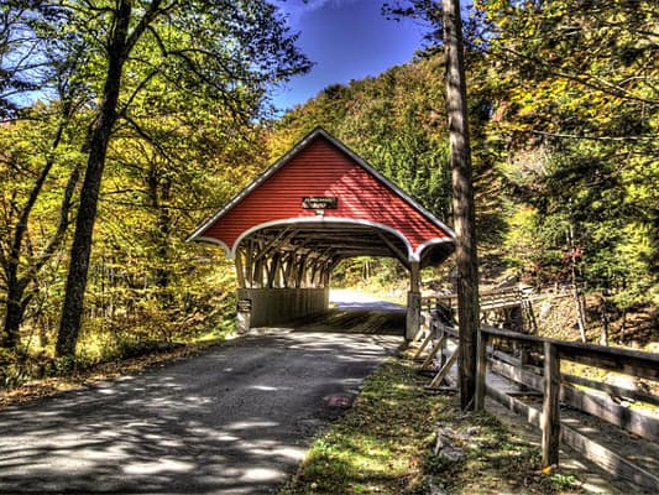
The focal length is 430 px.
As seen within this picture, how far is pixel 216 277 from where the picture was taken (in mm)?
17454

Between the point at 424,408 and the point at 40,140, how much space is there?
10806 millimetres

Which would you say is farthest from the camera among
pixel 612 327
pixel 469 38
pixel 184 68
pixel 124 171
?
pixel 612 327

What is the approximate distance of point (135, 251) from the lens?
13.3 metres

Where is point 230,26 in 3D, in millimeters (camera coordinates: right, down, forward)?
(-2411, -5371, 10428)

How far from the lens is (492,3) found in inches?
335

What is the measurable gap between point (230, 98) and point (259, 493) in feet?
30.6

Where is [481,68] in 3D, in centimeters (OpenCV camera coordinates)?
(326, -384, 933)

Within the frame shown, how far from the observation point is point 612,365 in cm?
297

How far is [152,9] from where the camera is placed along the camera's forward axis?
951 centimetres

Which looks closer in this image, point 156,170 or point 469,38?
point 469,38

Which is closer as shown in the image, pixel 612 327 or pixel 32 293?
pixel 32 293

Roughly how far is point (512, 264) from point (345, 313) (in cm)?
1142

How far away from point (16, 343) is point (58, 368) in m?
3.24

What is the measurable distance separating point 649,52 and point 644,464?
334 inches

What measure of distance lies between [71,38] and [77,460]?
9329 millimetres

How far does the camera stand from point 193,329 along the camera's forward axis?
55.5 ft

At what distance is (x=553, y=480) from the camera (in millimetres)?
3313

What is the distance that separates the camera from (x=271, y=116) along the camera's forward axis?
37.8 feet

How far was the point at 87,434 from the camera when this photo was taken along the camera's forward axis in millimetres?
4835

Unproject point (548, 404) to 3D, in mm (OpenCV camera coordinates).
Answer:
(1824, 1305, 3642)

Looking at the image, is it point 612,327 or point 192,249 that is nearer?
point 192,249

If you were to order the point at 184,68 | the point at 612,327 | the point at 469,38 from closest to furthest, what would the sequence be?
the point at 469,38 < the point at 184,68 < the point at 612,327
